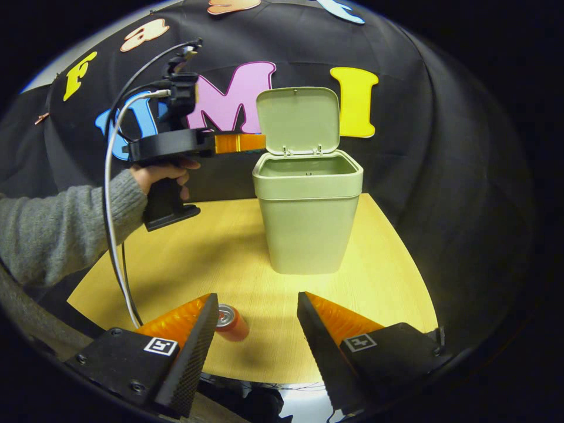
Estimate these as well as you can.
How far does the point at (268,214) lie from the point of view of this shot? approximately 34.6 centimeters
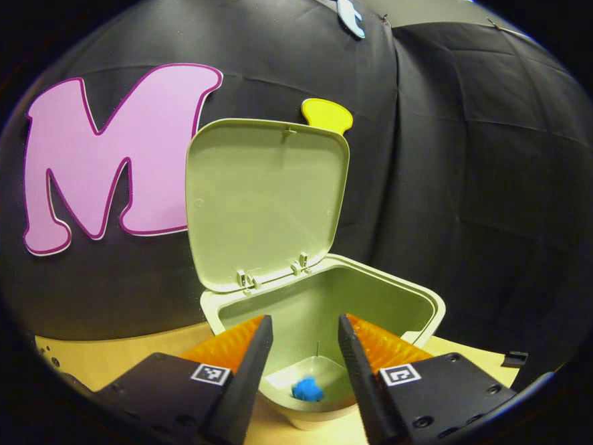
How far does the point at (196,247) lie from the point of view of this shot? approximately 18.1 centimeters
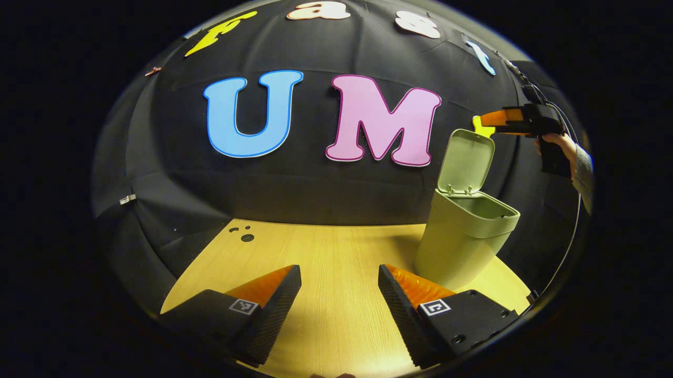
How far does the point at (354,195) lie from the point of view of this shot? approximately 56.6 centimeters
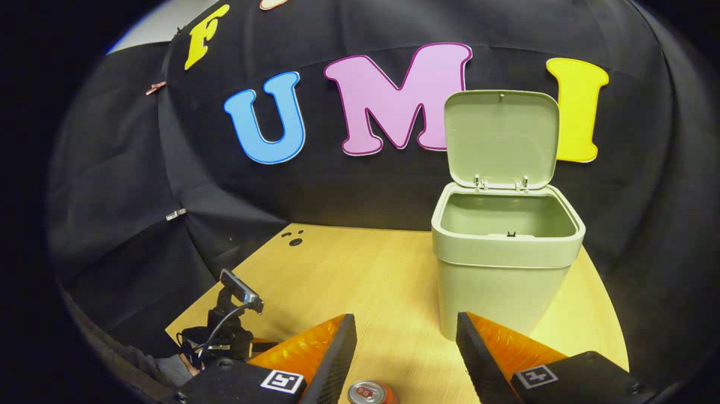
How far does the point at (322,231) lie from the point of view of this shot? approximately 90.3 centimeters
